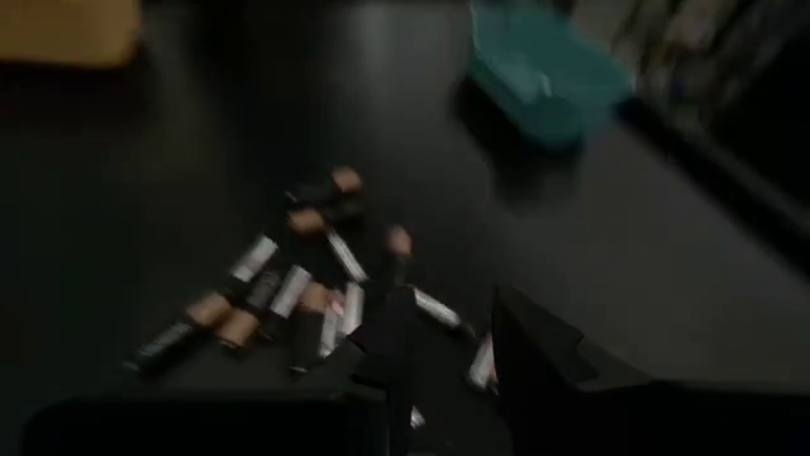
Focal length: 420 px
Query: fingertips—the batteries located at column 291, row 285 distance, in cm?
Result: 14.2 centimeters
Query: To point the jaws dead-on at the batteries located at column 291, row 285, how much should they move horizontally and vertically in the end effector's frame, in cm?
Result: left by 7.5 centimeters, then down by 5.4 centimeters
